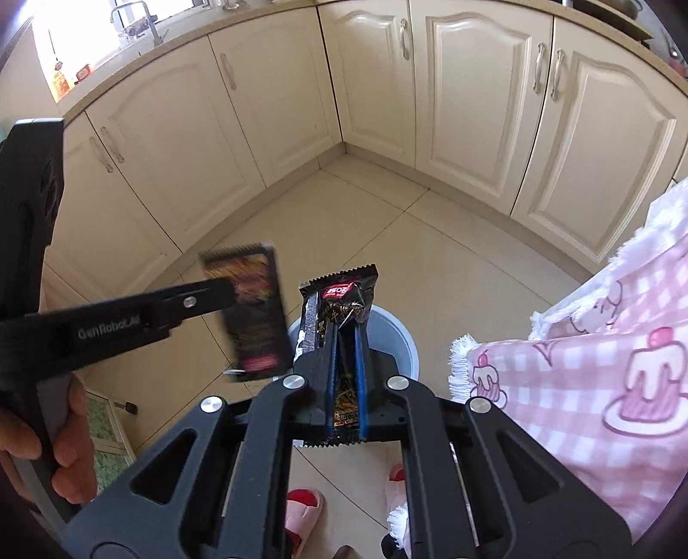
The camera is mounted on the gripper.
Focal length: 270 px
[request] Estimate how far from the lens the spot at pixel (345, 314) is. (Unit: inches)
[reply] 5.0 in
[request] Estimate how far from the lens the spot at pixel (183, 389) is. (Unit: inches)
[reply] 26.1 in
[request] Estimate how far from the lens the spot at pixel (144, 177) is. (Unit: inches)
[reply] 24.9 in
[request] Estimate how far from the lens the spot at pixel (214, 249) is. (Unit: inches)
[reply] 39.3 in
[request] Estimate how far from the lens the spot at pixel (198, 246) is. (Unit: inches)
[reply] 37.0 in
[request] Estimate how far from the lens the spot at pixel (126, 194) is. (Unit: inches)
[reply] 23.9 in
